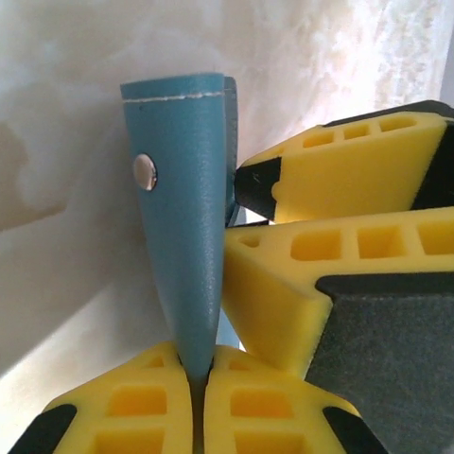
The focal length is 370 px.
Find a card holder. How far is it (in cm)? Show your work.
Pixel: (185, 218)
Edge pixels: (176, 76), (216, 335)
Size in pixels = √((216 − 176)² + (335 − 76)²) = 262 px
Real size ≈ 5.1 cm
Distance = focal length × real size ÷ size in pixels = 370 × 5.1 ÷ 262 = 7.2 cm
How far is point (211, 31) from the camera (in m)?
0.12
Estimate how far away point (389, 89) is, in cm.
29.5
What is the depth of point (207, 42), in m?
0.12
